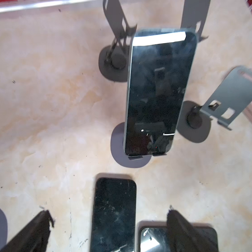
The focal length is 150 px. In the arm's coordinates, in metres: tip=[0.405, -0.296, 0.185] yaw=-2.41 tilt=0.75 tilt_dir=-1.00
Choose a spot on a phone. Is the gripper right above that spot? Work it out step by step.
Phone: pixel (158, 93)
Going straight down, the gripper lands at: (90, 194)
Offset right in the image ≈ 0.068 m
Offset up in the image ≈ 0.113 m
Image right, in the arm's axes = (cos(yaw), sin(yaw)) = (cos(-2.41), sin(-2.41)) = (-0.744, -0.668)
Image up, in the arm's axes = (-sin(yaw), cos(yaw)) = (0.668, -0.744)
Move = offset right × image right + offset up × image up = 0.068 × (-0.744, -0.668) + 0.113 × (0.668, -0.744) = (0.025, -0.129) m
Target = tip + move = (0.405, -0.296) + (0.025, -0.129) = (0.430, -0.425) m
Distance to move = √(0.025² + (-0.129)²) = 0.131 m
Lined up (within 0.02 m)? 0.131 ≥ 0.02, so no
